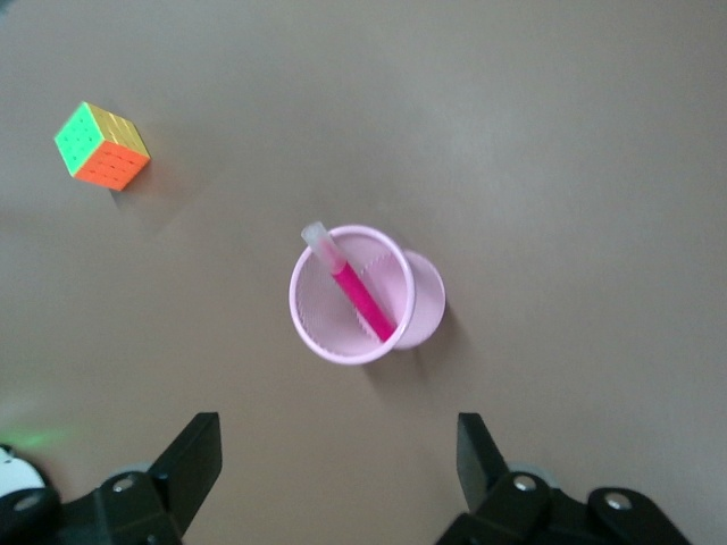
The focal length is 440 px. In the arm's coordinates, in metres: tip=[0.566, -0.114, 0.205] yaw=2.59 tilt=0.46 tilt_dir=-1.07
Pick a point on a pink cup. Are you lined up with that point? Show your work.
Pink cup: pixel (339, 345)
Spot straight below the gripper: (455, 385)
Gap right in the image ≈ -0.068 m
Gap up in the image ≈ 0.034 m
Image right, in the arm's axes = (cos(yaw), sin(yaw)) = (cos(2.59), sin(2.59)) = (-0.852, 0.524)
Image up, in the arm's axes = (-sin(yaw), cos(yaw)) = (-0.524, -0.852)
Move = gap right × image right + gap up × image up = -0.068 × (-0.852, 0.524) + 0.034 × (-0.524, -0.852) = (0.040, -0.065) m
Goal = tip + move = (0.566, -0.114) + (0.040, -0.065) = (0.606, -0.179) m
Length of the move = √(0.040² + (-0.065)²) = 0.076 m
Lined up (within 0.02 m)? 0.076 ≥ 0.02, so no
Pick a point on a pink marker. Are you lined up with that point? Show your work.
Pink marker: pixel (314, 233)
Spot straight below the gripper: (455, 385)
Gap right in the image ≈ -0.061 m
Gap up in the image ≈ 0.105 m
Image right, in the arm's axes = (cos(yaw), sin(yaw)) = (cos(2.59), sin(2.59)) = (-0.852, 0.524)
Image up, in the arm's axes = (-sin(yaw), cos(yaw)) = (-0.524, -0.852)
Move = gap right × image right + gap up × image up = -0.061 × (-0.852, 0.524) + 0.105 × (-0.524, -0.852) = (-0.003, -0.121) m
Goal = tip + move = (0.566, -0.114) + (-0.003, -0.121) = (0.563, -0.235) m
Length of the move = √((-0.003)² + (-0.121)²) = 0.121 m
Lined up (within 0.02 m)? 0.121 ≥ 0.02, so no
